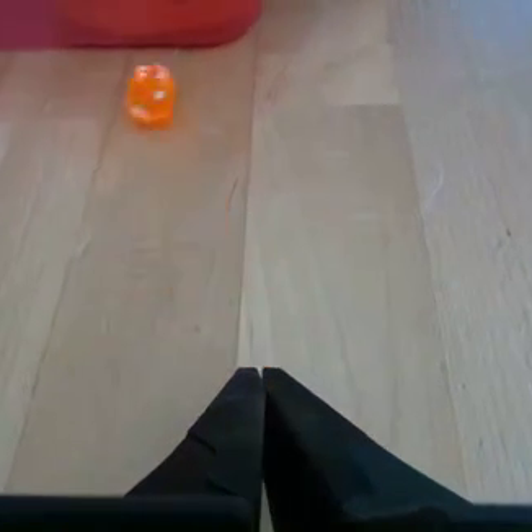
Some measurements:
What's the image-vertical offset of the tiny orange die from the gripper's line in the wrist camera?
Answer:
Up 0.059 m.
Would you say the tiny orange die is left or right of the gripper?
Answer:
Left.
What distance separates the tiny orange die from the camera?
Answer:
0.176 m.
